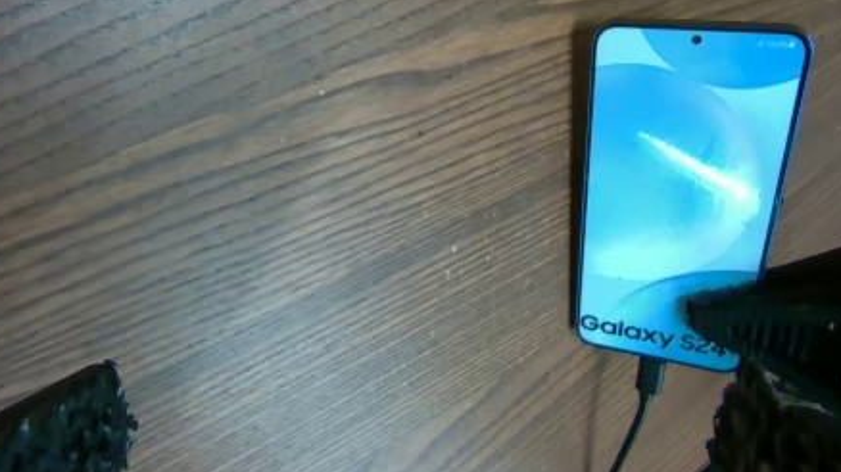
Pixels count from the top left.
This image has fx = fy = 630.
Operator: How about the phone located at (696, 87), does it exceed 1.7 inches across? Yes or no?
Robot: yes
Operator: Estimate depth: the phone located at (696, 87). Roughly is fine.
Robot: roughly 23 centimeters
